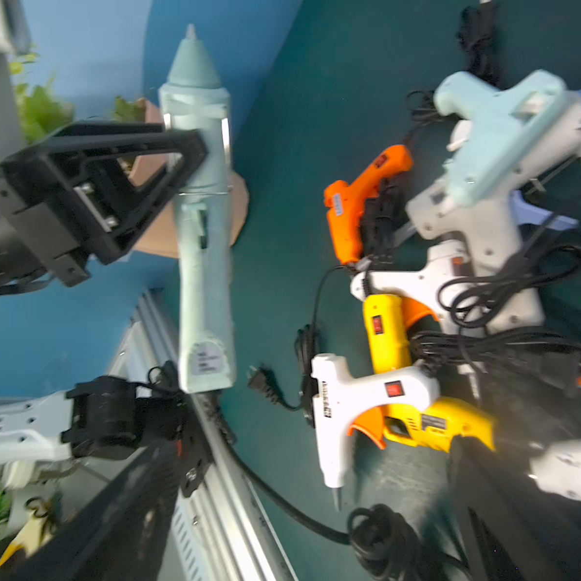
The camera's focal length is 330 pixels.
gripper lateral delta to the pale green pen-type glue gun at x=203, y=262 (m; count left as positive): 0.065
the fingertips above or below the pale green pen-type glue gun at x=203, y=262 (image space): below
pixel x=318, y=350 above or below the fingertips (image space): above
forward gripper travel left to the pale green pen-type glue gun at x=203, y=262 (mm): 115
